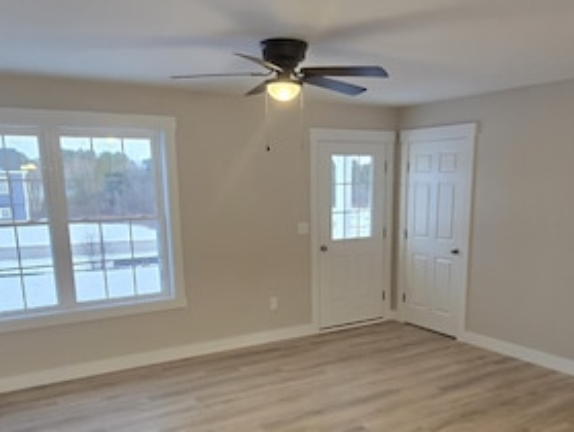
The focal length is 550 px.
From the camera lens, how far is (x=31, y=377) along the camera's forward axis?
4454 mm

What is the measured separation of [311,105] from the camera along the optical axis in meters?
5.72

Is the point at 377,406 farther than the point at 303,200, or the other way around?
the point at 303,200

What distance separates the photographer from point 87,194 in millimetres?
4752

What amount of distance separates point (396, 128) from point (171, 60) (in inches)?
122

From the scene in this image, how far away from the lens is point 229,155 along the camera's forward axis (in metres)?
5.31

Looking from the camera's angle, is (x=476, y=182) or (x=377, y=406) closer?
(x=377, y=406)

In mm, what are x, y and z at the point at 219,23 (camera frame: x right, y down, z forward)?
(-337, -931, 3039)

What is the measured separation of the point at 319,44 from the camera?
3473 millimetres

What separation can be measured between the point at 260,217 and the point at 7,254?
7.36 feet

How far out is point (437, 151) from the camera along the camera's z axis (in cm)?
581

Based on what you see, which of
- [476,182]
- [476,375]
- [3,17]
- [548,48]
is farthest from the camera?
[476,182]

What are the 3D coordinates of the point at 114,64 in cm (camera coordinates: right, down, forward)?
(-117, -98, 406)

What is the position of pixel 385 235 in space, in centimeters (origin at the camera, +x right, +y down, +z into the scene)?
(114, 28, 632)

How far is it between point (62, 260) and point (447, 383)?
334 cm

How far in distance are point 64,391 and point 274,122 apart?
309 centimetres

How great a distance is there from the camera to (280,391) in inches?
166

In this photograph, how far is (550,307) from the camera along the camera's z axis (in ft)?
15.4

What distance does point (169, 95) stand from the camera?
501 centimetres

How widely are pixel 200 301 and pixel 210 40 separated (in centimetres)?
261

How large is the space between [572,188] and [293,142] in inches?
101

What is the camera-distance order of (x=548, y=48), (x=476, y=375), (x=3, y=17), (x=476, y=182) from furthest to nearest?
(x=476, y=182) > (x=476, y=375) > (x=548, y=48) > (x=3, y=17)
